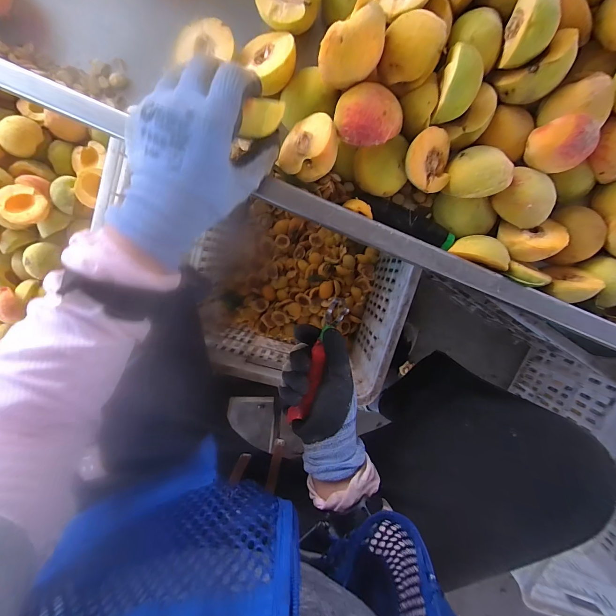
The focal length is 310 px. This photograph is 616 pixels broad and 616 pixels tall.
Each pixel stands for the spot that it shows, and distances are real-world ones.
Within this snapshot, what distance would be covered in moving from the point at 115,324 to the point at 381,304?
1.450ft

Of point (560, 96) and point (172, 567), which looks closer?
point (172, 567)

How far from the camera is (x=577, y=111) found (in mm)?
269

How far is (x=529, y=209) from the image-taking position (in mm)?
296

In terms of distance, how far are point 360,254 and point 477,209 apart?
0.41 meters

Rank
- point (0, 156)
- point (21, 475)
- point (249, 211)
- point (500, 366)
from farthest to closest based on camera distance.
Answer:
point (500, 366) → point (249, 211) → point (0, 156) → point (21, 475)

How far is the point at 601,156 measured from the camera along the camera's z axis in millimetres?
304

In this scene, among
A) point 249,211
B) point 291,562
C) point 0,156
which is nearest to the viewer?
point 291,562

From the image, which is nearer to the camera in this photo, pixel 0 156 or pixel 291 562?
pixel 291 562

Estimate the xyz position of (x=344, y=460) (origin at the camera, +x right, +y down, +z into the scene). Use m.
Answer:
(0.037, 0.153, 0.311)

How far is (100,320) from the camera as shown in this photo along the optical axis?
224 millimetres

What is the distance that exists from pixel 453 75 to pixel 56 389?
0.38 meters

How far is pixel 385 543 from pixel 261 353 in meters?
0.37

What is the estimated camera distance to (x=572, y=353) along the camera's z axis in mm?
531

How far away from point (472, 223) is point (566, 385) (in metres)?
0.61

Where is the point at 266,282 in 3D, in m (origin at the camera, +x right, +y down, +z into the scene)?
(-0.093, -0.057, 0.708)

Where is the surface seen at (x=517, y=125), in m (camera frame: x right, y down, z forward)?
(0.198, -0.172, 0.294)

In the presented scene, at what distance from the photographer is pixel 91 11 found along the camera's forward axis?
307mm

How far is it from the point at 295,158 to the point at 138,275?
17.3cm

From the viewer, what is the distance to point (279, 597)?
0.15 m

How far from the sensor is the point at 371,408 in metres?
0.66

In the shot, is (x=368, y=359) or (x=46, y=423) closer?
(x=46, y=423)

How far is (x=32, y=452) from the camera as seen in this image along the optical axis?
20.4cm
